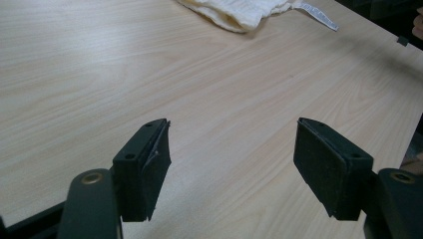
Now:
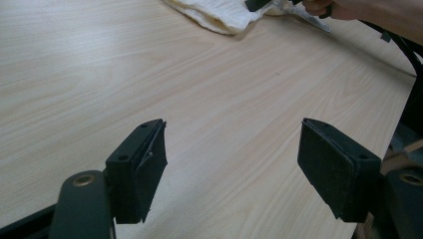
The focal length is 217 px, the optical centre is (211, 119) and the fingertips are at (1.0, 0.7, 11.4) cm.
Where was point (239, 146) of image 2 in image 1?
[253, 148]
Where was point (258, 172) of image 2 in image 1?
[272, 175]
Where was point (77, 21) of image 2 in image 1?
[94, 19]
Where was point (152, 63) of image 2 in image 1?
[166, 62]
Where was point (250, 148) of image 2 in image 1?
[264, 151]
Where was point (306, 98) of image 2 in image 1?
[320, 101]
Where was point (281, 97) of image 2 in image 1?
[294, 99]
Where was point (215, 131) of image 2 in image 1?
[229, 133]
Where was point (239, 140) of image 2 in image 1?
[253, 142]
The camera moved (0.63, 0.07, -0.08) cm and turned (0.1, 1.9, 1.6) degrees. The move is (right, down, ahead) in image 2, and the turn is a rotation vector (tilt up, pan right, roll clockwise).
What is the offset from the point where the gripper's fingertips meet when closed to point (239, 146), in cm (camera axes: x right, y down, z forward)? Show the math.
Match in image 1: (253, 148)
Lens distortion: small
Corrected for the turn = (253, 148) rotated by (-0.1, -1.9, -1.6) degrees = (246, 147)
Parallax in x = 246 - 239 = 7 px, too small to triangulate
Estimated depth ≈ 19.8 cm
Right of the camera = (x - centre x) × depth / focal length = (239 - 211) × 19.8 / 217 = 2.6 cm
Down from the camera = (y - centre y) × depth / focal length = (146 - 119) × 19.8 / 217 = 2.5 cm
From the fingertips = (right, down, depth) - fingertips = (2.6, 2.5, 19.8) - (1.0, 0.7, 11.4) = (1.6, 1.8, 8.4) cm
Between the fingers? no
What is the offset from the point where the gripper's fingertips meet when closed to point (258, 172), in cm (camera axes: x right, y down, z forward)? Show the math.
Match in image 1: (272, 175)
Lens distortion: small
Corrected for the turn = (272, 175) rotated by (-0.1, -1.9, -1.6) degrees = (266, 173)
Parallax in x = 266 - 258 = 8 px, too small to triangulate
Estimated depth ≈ 18.6 cm
Right of the camera = (x - centre x) × depth / focal length = (258 - 211) × 18.6 / 217 = 4.0 cm
Down from the camera = (y - centre y) × depth / focal length = (172 - 119) × 18.6 / 217 = 4.5 cm
From the fingertips = (right, down, depth) - fingertips = (4.0, 4.5, 18.6) - (1.0, 0.7, 11.4) = (3.0, 3.8, 7.2) cm
Between the fingers? no
